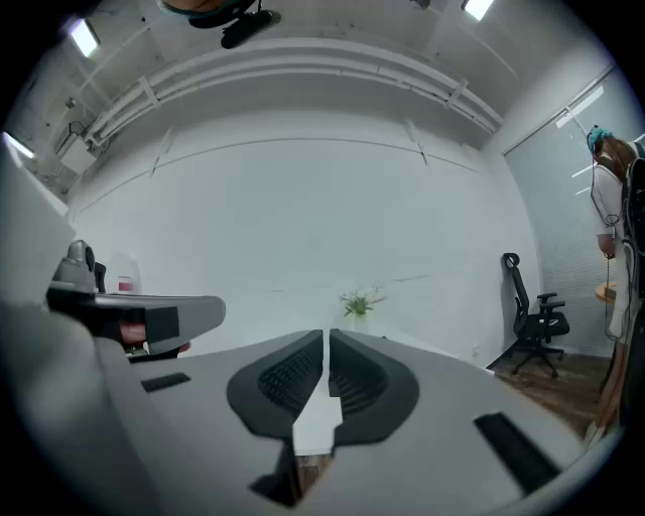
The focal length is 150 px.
**Report the depth value at the small plant at pixel (x=360, y=301). In inches, please. Just the number.**
24.1

**Of pixel (x=444, y=147) and pixel (x=337, y=291), which has the smaller depth?**
pixel (x=337, y=291)

**Give me the range from the camera to pixel (x=253, y=252). In inches, please. Just the number.**
30.0

